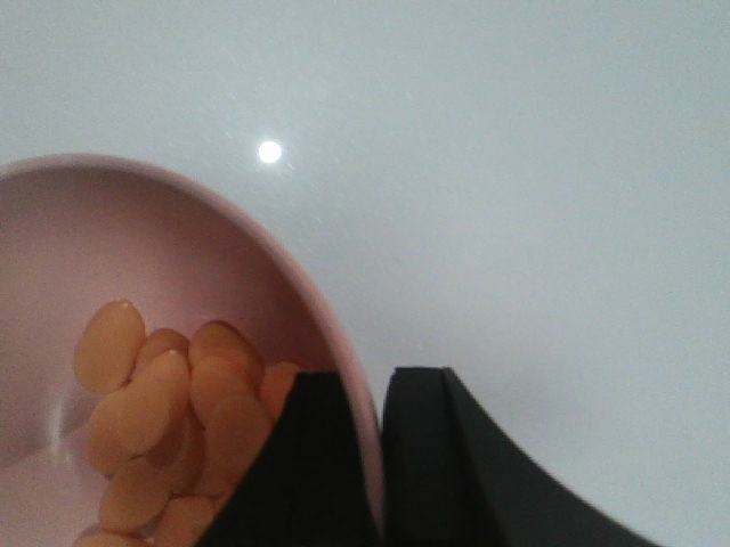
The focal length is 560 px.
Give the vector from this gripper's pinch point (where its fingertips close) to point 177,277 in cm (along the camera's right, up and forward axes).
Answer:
(-5.3, 2.7, 3.6)

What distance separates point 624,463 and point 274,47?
0.209 m

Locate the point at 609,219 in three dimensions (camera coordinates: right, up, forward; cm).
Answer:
(9.1, 1.5, 20.7)

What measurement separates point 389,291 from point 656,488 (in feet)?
0.354

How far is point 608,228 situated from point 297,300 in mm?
118

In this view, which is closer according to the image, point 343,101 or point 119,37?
point 343,101

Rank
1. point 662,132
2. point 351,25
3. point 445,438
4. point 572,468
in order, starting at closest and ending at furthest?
1. point 445,438
2. point 572,468
3. point 662,132
4. point 351,25

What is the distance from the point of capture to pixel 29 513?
150 mm

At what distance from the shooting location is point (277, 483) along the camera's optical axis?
79 millimetres

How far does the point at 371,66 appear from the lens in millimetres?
235

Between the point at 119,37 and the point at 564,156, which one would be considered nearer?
the point at 564,156

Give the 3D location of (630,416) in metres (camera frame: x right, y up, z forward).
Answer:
(0.089, -0.052, 0.189)

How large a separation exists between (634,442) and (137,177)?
0.172 m

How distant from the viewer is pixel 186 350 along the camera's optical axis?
158 millimetres

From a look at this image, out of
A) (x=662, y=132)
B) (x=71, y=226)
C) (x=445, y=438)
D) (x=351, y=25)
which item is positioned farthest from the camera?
(x=351, y=25)

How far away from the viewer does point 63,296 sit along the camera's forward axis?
15.1 cm

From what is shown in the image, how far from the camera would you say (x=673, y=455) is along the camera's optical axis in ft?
0.605

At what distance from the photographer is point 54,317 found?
15.2 cm

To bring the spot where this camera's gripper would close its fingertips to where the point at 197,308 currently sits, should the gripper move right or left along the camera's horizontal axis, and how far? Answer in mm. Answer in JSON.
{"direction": "left", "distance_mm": 49}

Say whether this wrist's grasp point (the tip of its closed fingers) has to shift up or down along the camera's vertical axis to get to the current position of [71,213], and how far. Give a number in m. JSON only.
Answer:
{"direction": "up", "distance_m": 0.043}

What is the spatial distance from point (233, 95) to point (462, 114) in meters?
0.097

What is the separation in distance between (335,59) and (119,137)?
98 millimetres

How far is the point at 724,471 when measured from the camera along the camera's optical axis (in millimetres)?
182

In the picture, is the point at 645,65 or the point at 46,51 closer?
the point at 645,65

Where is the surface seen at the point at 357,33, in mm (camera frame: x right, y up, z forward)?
(-2, 96, 240)

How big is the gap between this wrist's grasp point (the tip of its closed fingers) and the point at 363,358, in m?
0.085

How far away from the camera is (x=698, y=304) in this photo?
196 millimetres
